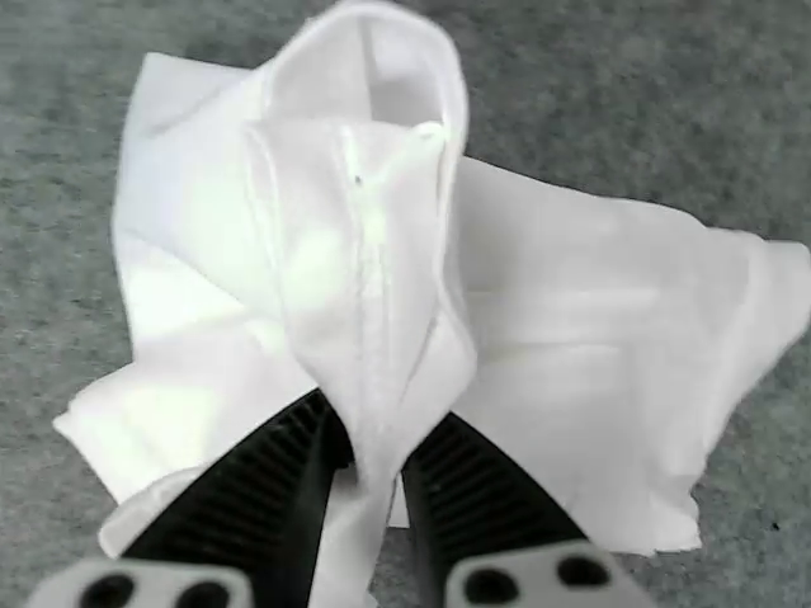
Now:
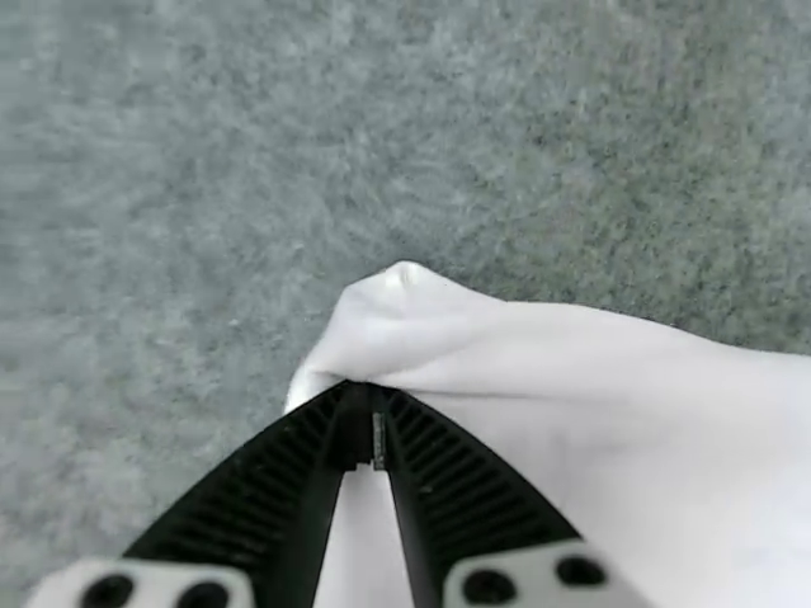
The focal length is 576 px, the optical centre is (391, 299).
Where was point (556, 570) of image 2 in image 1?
on the gripper
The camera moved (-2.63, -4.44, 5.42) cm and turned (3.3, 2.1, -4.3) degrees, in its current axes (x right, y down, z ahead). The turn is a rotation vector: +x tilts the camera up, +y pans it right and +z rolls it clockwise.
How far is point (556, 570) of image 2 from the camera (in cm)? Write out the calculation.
In image 1: it moves with the camera, so can't triangulate
Depth by eye ≈ 7.7 cm
